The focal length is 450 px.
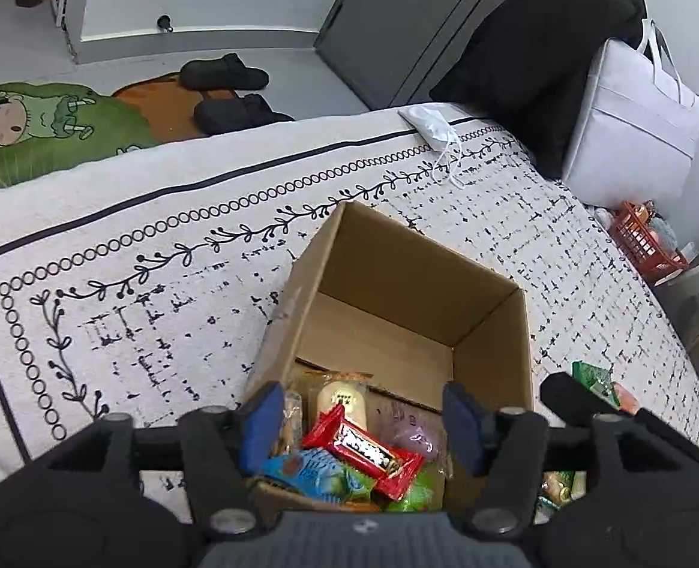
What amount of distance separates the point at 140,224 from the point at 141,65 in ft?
3.52

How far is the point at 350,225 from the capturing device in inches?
12.26

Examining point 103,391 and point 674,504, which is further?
point 103,391

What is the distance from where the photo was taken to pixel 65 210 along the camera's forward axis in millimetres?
299

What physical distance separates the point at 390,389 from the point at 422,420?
4.3 centimetres

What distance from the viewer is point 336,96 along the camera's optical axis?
143.5cm

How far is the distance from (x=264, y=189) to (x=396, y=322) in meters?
0.17

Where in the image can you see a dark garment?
(538, 40)

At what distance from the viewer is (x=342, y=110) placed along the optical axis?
1.40 meters

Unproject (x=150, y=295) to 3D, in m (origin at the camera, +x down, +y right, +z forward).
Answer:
(0.009, -0.145, 0.303)

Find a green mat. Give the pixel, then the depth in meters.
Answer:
[40, 124], 0.833 meters

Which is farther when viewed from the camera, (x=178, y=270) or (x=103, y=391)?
(x=178, y=270)

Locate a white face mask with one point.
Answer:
(433, 124)

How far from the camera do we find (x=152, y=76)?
109.9 centimetres

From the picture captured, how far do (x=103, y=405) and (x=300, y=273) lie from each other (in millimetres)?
158

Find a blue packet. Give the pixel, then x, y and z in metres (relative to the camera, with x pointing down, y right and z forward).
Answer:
(304, 475), at (0.101, -0.024, 0.220)

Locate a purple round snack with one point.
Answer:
(409,430)

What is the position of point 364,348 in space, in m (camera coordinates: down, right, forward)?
(0.050, 0.012, 0.345)

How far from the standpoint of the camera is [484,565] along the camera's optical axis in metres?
0.05

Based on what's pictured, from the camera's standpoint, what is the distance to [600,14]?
1.676ft

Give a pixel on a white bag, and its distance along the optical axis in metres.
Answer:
[634, 118], 0.596 metres

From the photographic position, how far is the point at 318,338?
0.33 m
